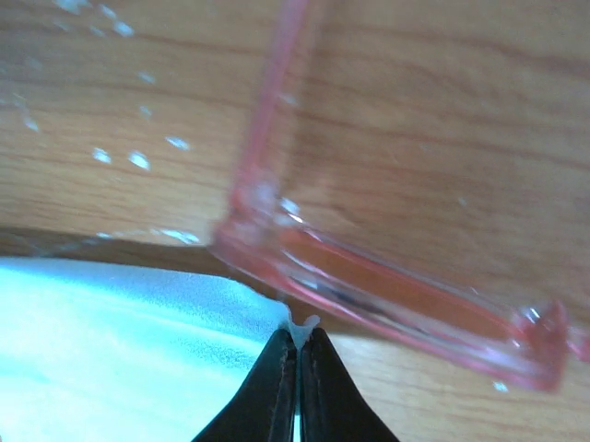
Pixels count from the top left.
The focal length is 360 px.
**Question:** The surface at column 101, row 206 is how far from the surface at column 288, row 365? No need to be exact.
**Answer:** approx. 8 centimeters

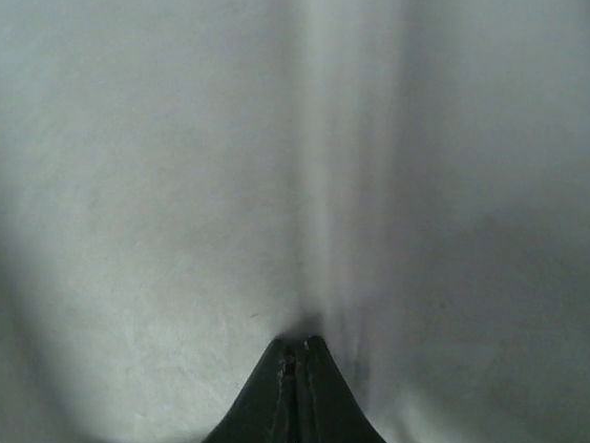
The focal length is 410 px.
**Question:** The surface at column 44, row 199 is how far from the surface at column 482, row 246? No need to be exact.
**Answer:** approx. 9 centimeters

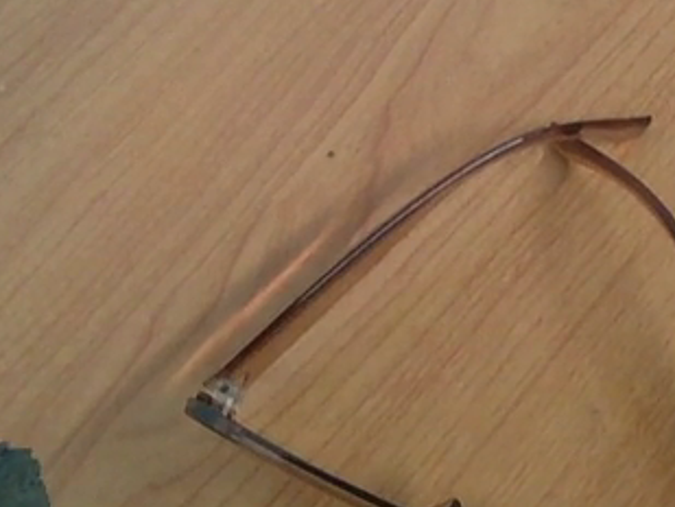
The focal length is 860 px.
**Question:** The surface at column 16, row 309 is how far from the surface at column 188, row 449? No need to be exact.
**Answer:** approx. 7 centimeters

